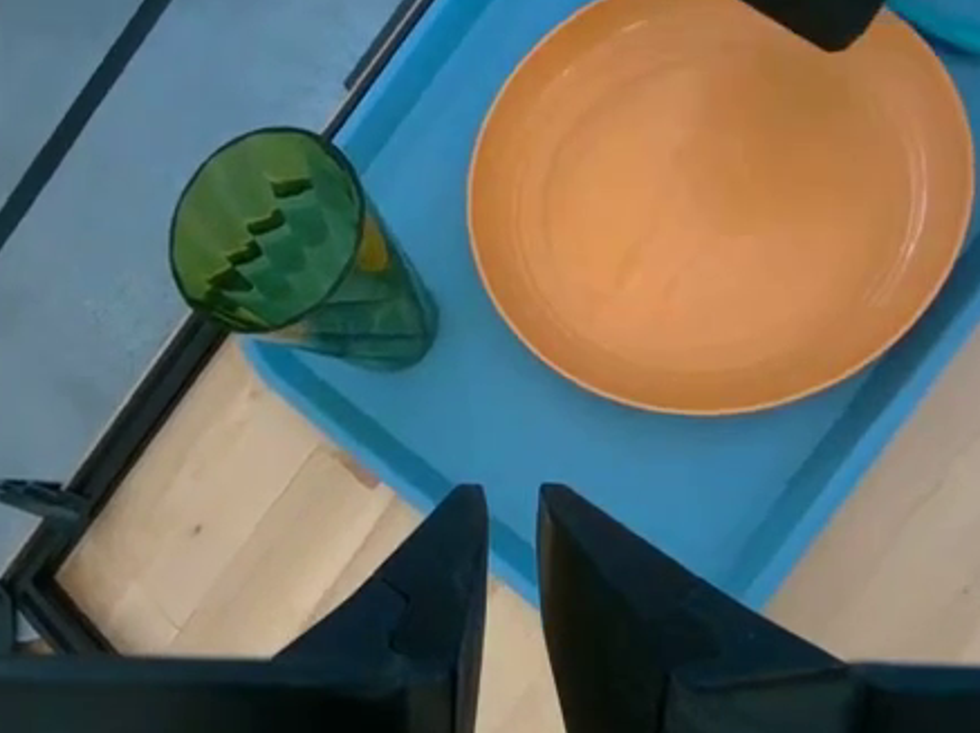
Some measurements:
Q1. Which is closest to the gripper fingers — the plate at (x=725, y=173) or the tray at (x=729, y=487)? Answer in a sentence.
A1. That would be the tray.

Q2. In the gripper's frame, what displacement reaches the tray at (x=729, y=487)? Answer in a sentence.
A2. Move the gripper 14.1 cm to the right, 11.9 cm down and 24.3 cm forward.

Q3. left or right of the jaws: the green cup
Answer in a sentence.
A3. The answer is left.

